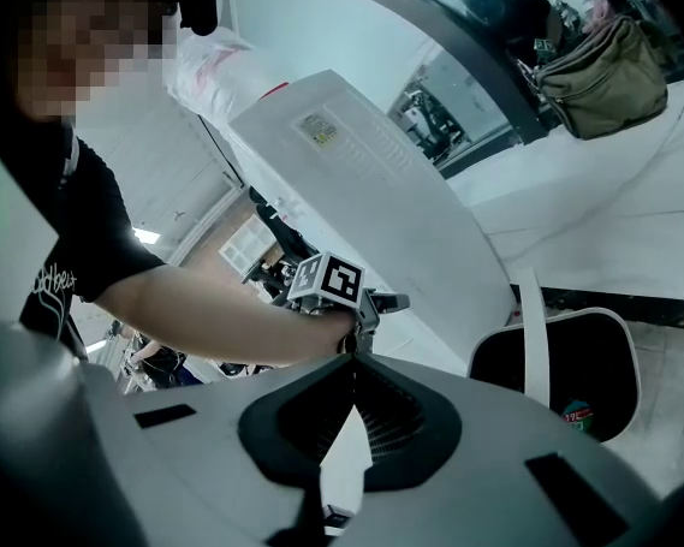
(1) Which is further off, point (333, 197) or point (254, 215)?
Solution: Point (254, 215) is further.
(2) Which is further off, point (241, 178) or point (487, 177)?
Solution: Point (241, 178) is further.
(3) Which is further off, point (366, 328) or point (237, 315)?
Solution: Point (366, 328) is further.
